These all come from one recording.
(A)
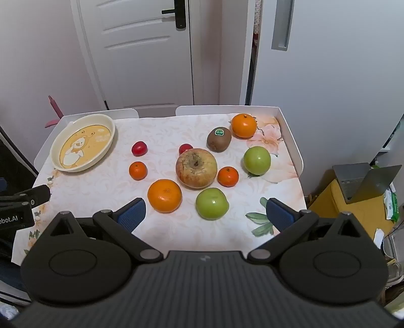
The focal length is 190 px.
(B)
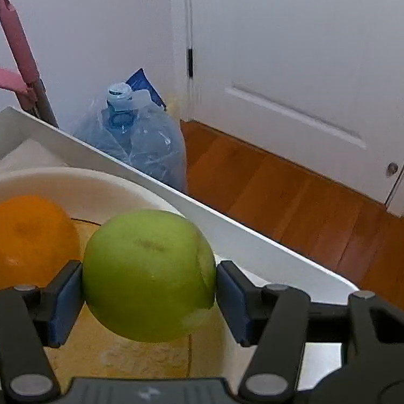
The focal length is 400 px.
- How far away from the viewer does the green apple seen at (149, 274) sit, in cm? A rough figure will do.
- Approximately 12 cm.
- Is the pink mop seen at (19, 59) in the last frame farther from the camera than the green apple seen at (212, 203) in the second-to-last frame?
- Yes.
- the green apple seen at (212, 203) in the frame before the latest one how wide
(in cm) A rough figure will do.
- Approximately 5 cm.
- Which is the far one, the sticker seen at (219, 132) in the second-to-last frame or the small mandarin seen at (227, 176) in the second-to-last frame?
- The sticker.
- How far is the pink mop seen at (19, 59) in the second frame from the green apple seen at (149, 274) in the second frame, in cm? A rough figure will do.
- Approximately 37 cm.
